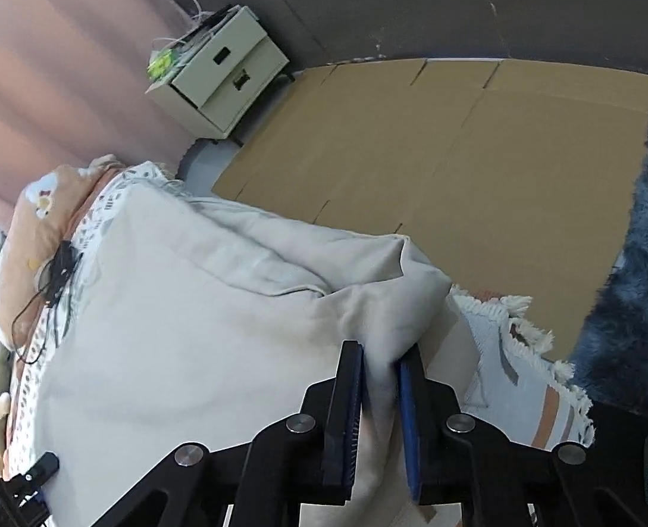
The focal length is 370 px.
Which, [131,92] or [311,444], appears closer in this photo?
[311,444]

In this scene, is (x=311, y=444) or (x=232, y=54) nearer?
(x=311, y=444)

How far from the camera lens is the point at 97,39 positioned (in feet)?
3.978

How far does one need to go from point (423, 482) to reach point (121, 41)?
6.052ft

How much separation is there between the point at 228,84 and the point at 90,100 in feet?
2.190

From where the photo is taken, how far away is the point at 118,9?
1.204 m

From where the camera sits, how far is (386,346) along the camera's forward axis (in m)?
0.111

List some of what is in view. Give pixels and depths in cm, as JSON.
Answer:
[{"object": "white nightstand", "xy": [218, 68], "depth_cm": 126.4}]

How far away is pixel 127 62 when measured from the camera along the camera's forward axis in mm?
1337

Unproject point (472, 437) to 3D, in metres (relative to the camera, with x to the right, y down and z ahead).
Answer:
(0.031, 0.038, 0.071)

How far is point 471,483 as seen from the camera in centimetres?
5.9

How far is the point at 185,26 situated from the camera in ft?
4.636

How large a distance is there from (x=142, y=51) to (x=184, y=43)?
0.704 feet

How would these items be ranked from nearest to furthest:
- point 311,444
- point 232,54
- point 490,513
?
point 490,513
point 311,444
point 232,54

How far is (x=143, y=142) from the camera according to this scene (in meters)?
1.504

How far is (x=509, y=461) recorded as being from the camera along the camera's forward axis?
6.2 centimetres

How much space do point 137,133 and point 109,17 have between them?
0.582 metres

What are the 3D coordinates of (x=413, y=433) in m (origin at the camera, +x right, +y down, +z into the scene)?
(0.020, 0.040, 0.079)
